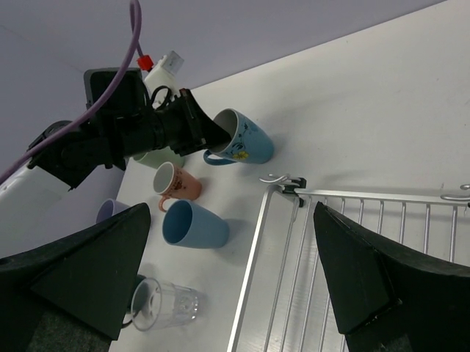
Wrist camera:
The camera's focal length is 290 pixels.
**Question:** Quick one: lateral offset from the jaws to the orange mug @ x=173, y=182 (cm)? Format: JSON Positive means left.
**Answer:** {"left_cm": 12.8}

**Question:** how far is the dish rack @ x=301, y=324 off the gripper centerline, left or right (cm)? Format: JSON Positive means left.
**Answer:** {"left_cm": -8.9}

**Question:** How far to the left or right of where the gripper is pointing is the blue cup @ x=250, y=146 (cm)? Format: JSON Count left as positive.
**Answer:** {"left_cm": -2.0}

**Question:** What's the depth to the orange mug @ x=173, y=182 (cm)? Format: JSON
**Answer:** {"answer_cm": 56.5}

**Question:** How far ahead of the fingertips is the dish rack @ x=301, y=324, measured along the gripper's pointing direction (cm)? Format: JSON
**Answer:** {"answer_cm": 1.4}

